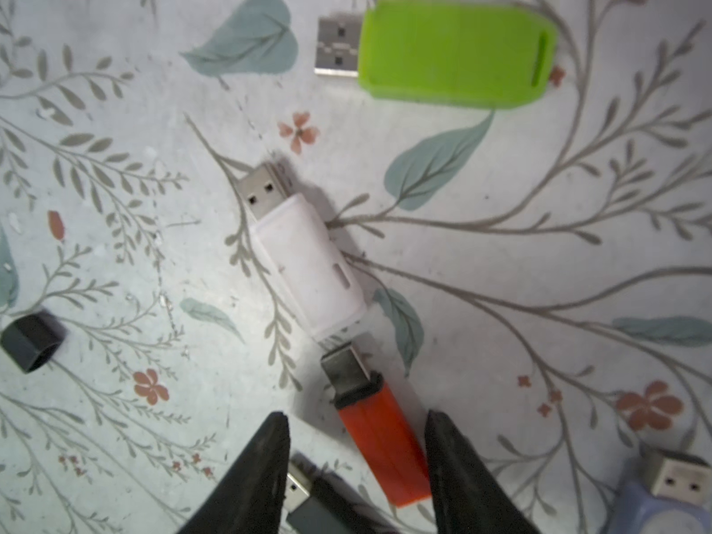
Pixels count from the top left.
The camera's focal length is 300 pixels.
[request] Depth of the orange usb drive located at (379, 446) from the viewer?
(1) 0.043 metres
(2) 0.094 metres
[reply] (2)
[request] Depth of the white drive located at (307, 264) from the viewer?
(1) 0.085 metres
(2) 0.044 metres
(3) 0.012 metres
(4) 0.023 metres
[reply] (1)
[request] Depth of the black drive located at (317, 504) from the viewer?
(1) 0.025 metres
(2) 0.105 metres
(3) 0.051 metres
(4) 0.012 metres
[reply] (2)
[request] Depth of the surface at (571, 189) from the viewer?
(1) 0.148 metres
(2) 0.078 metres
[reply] (2)
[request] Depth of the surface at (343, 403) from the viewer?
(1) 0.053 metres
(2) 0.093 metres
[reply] (2)
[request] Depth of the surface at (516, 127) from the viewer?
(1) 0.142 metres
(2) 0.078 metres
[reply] (2)
